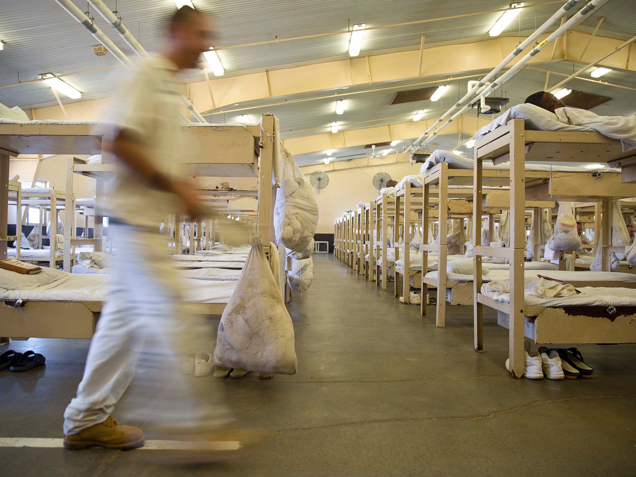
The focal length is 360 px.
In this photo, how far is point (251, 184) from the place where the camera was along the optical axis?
411 cm

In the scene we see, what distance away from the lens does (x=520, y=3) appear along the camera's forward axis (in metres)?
6.84

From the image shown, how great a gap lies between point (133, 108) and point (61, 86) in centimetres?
810

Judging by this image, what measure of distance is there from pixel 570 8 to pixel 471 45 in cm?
295

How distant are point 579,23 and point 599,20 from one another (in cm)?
55

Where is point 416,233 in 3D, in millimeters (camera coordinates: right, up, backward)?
(2748, 150, -10213)

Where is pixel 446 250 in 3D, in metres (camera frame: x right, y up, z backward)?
(1.23, -0.12, -3.53)

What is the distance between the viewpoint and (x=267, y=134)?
2300 millimetres

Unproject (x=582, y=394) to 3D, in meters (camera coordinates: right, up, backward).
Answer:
(1.45, -0.86, -2.04)

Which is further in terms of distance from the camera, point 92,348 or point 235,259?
point 235,259

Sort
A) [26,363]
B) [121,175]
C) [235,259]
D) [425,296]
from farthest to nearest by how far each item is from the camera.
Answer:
1. [235,259]
2. [425,296]
3. [26,363]
4. [121,175]

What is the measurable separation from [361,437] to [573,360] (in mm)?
1698

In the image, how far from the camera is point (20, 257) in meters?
5.76

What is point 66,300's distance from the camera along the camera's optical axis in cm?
215

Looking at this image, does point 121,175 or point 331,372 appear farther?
point 331,372

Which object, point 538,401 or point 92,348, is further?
point 538,401

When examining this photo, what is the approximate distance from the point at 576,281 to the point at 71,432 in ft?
13.5

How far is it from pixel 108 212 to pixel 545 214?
6582mm

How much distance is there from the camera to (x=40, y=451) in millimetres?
1360

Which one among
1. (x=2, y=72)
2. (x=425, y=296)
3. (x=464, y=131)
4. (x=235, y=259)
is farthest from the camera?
(x=464, y=131)

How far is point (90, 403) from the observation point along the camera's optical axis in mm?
1356

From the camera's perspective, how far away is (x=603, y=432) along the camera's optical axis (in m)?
1.62

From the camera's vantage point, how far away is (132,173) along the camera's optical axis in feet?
4.38
